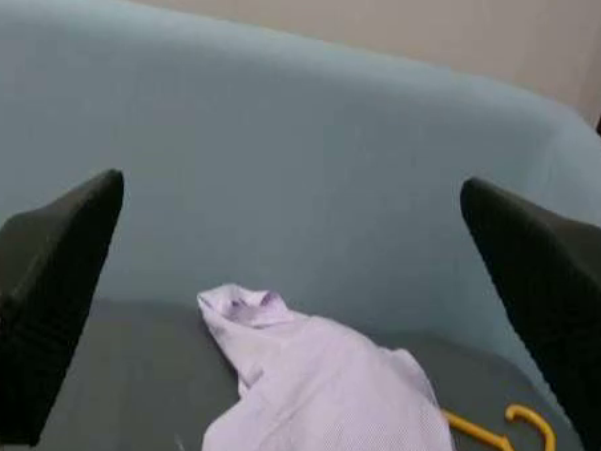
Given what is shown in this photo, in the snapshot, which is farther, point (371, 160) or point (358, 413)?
point (371, 160)

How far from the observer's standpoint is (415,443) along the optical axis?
45.7 centimetres

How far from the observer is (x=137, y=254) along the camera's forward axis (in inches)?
28.30

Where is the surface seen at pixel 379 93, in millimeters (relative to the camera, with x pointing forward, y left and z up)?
(716, -127, 162)

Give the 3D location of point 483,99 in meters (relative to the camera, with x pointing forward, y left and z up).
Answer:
(0.768, -0.311, 0.164)

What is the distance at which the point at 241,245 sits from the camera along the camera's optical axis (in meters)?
0.745

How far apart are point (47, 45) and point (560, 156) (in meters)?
0.847

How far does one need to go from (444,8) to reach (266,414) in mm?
636

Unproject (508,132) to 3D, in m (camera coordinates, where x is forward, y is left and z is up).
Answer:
(0.774, -0.353, 0.121)

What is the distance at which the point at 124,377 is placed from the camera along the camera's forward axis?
0.573 meters

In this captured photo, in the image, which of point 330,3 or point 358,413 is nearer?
point 358,413

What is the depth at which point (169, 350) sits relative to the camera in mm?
641

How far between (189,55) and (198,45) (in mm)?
18

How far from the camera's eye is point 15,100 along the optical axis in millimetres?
617

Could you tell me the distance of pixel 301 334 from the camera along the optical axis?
555mm

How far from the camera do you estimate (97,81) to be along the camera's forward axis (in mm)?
631

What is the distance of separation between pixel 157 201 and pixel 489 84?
0.603 m

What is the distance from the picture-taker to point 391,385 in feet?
1.646

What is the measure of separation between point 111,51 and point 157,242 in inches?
9.66

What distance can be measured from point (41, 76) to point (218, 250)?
1.144 ft
